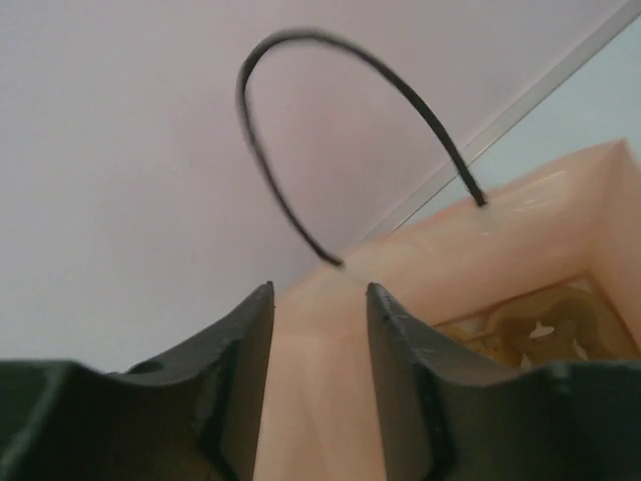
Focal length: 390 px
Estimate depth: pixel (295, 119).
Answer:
363 mm
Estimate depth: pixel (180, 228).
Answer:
391 mm
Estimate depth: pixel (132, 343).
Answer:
477 mm
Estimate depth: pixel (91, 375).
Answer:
38 mm
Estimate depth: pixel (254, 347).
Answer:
103 mm
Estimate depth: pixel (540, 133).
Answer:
444 mm
